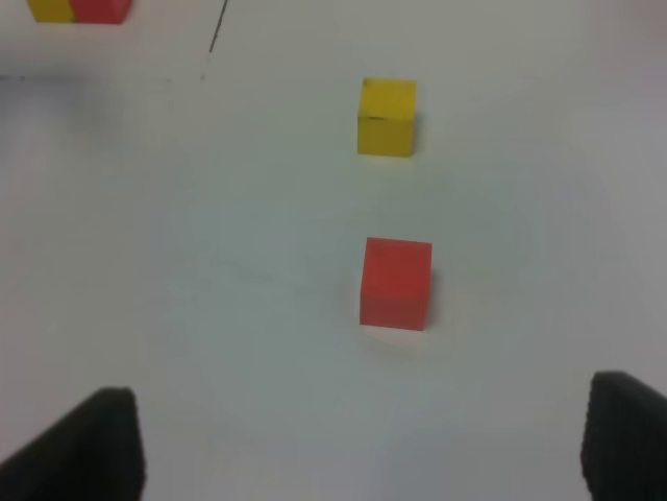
straight-line distance pixel [369, 254] to the red cube seen at [396, 283]:
25 mm
pixel [495, 367] range from camera:
379 mm
depth to the red cube seen at [396, 283]:
371 mm
range pixel [60, 353] to pixel [647, 101]:
472 mm
pixel [645, 392] camera distance:
106 mm
nearer the camera, pixel [144, 290] or pixel [647, 101]:
Pixel [144, 290]
sensor-to-pixel [532, 416] distance:
361 mm
depth of pixel [369, 254]:
382 mm
